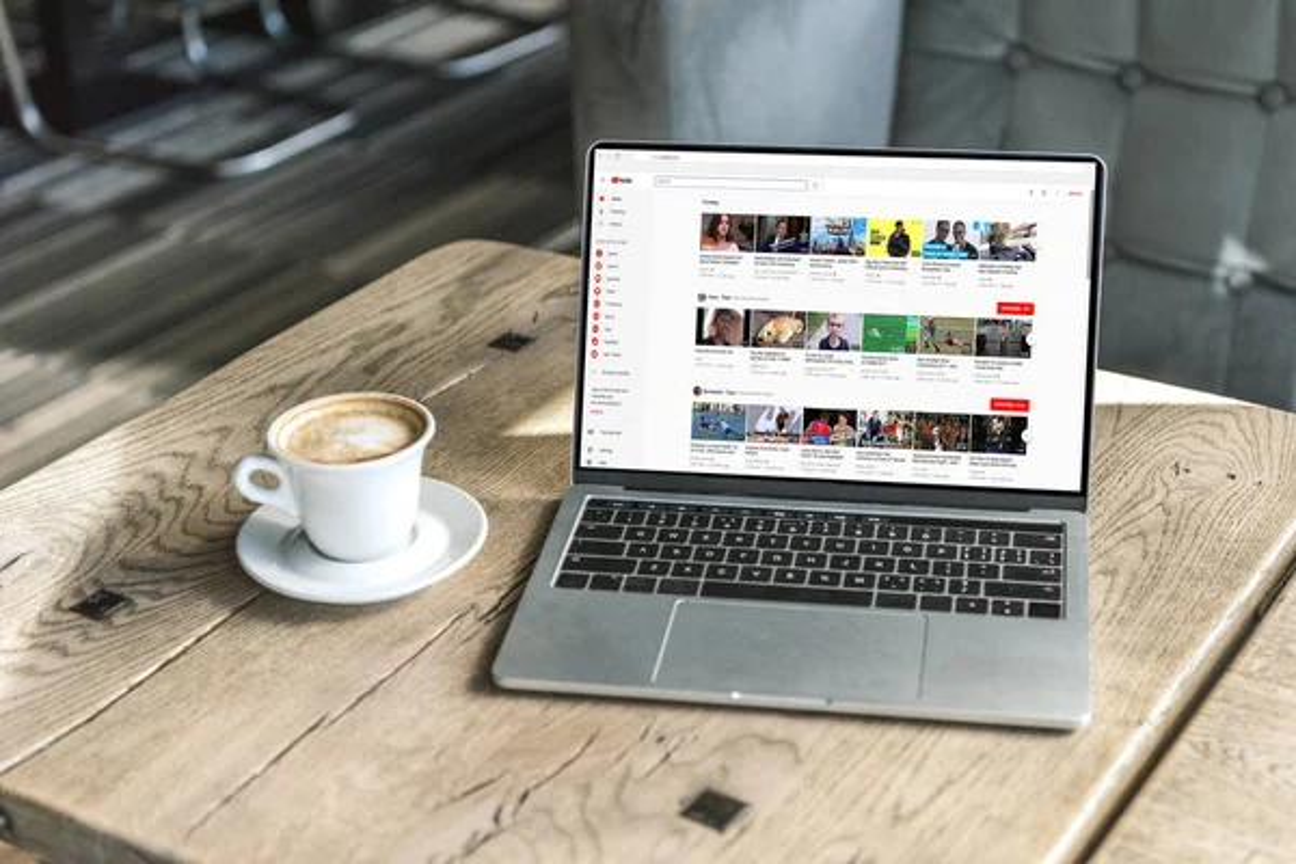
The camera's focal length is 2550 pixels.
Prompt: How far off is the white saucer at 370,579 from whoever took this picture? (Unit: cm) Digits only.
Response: 135.5

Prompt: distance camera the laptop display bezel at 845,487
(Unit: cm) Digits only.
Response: 142.4

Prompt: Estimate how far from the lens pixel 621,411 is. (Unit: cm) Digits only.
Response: 143.7

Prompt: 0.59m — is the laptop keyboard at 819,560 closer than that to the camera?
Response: No.

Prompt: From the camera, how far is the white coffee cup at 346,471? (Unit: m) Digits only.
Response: 1.312

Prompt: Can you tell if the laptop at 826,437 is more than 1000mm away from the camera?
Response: Yes.

